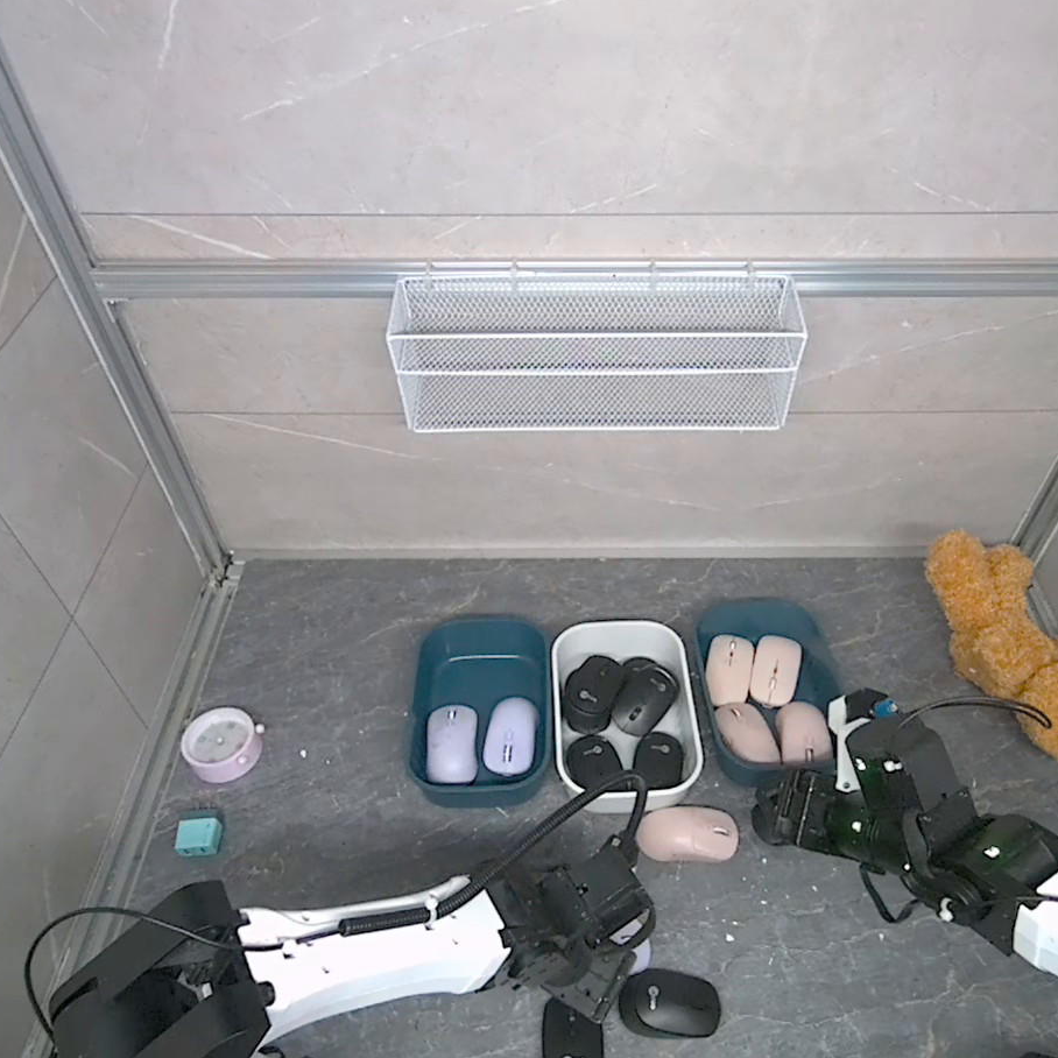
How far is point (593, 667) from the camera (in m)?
1.037
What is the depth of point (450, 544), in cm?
126.9
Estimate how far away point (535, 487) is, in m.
1.187
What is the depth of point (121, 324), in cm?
97.7
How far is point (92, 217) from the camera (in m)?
0.902
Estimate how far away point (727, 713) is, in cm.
102.8
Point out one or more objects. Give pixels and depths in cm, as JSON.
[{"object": "pink mouse", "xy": [740, 726], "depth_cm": 100.4}, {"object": "purple round alarm clock", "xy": [223, 745], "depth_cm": 100.4}, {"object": "white wire mesh basket", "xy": [474, 362], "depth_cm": 90.2}, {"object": "small teal cube", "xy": [197, 836], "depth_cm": 93.3}]
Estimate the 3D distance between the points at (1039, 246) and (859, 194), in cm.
22.0
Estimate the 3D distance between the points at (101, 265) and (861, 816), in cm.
96.4
